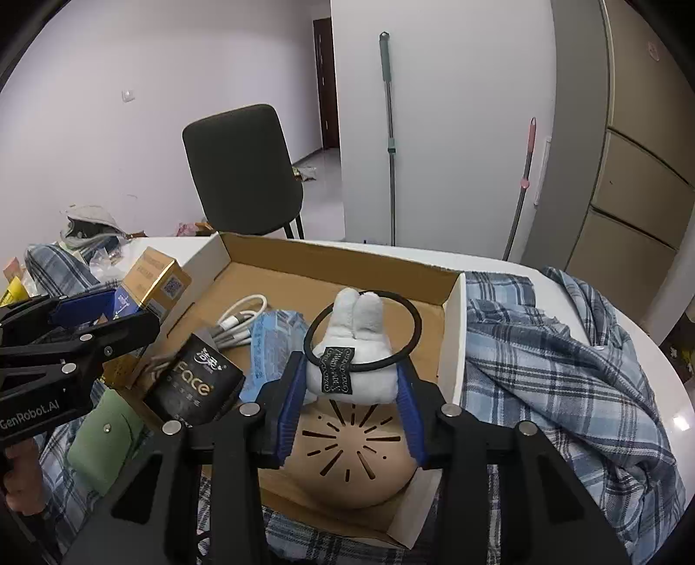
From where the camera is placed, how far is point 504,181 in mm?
966

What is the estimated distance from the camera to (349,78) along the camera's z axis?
2.913ft

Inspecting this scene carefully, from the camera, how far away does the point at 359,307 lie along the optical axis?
4.46 inches

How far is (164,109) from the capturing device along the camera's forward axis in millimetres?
1197

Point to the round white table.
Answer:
[677,417]

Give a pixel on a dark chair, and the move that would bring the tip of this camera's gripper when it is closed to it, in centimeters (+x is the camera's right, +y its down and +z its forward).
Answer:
(239, 174), offset (-38.5, -45.2, 71.1)

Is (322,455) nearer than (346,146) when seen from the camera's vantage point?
Yes

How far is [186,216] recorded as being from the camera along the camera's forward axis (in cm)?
173.5

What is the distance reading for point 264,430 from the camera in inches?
2.77

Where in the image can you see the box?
(452,330)

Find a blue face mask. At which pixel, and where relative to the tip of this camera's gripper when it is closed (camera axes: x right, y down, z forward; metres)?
(271,343), offset (-0.046, -0.004, 0.027)

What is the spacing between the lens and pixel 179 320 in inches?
8.78

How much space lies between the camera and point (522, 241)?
3.658 feet

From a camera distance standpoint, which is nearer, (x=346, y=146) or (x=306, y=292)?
(x=306, y=292)

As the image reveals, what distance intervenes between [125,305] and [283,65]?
3406 mm

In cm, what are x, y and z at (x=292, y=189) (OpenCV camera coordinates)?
(-22.6, -42.1, 104.2)

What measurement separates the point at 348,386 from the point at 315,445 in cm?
5.7

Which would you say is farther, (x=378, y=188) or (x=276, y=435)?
(x=378, y=188)

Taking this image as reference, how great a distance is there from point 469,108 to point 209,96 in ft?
6.380

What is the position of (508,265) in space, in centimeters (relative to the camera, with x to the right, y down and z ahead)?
(19.6, -3.0, 27.9)

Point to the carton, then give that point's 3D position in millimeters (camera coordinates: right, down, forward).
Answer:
(154, 282), at (-110, -5, 124)

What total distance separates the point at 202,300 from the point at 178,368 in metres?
0.108

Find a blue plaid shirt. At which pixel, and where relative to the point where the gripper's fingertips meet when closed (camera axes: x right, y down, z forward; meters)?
(556,374), offset (0.147, 0.023, 0.009)
